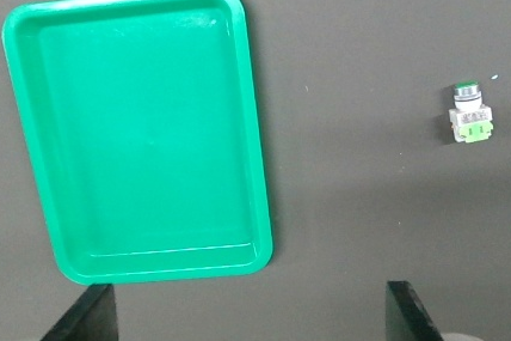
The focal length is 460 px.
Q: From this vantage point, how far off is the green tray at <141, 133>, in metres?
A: 0.539 m
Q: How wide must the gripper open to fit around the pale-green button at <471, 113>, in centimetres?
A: 4.1 cm
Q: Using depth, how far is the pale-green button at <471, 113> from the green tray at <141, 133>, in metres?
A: 0.369 m
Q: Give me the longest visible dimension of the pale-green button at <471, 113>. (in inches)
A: 2.5 in
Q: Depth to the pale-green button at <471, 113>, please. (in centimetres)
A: 49.3 cm
